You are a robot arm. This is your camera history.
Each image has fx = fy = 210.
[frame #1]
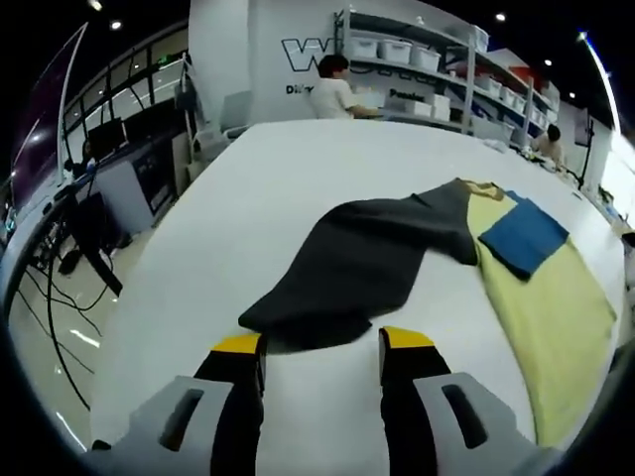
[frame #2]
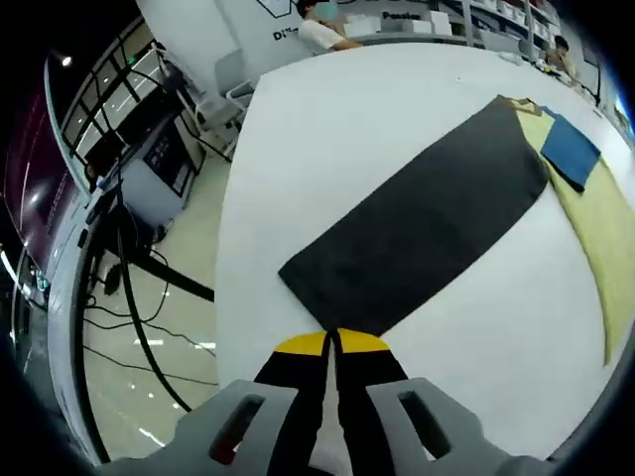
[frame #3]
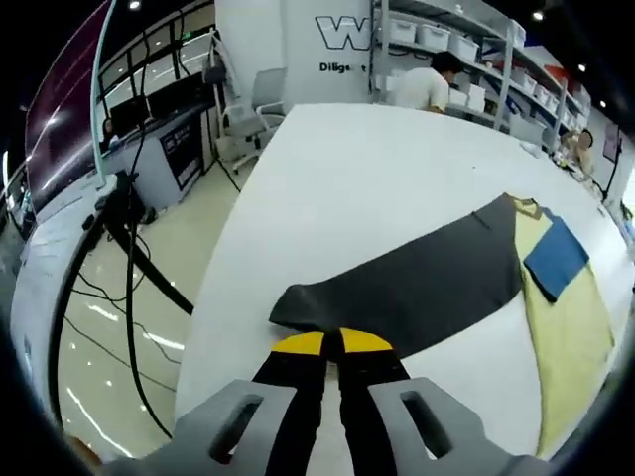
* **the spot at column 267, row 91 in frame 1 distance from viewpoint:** 1940mm
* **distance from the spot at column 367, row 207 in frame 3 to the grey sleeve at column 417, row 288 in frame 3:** 132mm
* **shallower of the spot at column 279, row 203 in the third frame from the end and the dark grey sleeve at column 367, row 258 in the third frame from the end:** the dark grey sleeve at column 367, row 258 in the third frame from the end
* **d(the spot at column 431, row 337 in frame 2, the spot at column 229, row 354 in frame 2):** 155mm
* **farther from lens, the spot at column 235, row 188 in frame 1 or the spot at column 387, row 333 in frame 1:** the spot at column 235, row 188 in frame 1
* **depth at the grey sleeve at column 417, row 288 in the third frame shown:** 192mm
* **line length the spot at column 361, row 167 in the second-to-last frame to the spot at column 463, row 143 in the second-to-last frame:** 128mm
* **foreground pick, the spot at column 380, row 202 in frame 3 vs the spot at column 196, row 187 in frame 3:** the spot at column 380, row 202 in frame 3
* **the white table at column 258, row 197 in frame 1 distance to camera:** 286mm
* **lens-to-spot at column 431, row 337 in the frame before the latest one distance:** 114mm
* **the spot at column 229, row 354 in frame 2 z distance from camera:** 144mm
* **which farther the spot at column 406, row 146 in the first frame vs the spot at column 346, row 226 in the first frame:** the spot at column 406, row 146 in the first frame
